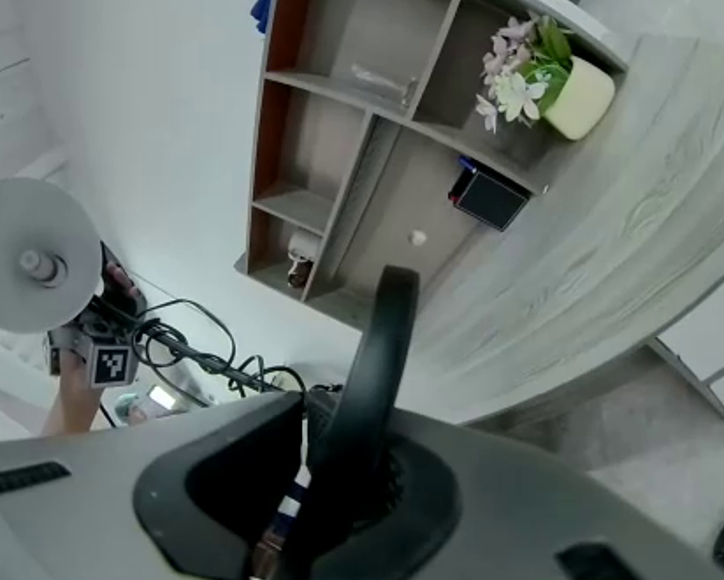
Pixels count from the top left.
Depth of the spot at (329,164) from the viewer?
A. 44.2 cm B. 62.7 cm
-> B.
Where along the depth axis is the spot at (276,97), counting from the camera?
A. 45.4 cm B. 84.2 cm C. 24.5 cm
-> A.
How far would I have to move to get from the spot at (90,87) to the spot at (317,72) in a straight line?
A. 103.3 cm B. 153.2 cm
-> A.
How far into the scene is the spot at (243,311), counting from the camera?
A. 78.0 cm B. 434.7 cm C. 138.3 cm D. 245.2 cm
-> C.
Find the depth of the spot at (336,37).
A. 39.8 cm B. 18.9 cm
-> A.
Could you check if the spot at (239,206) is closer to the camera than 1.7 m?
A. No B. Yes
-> B.
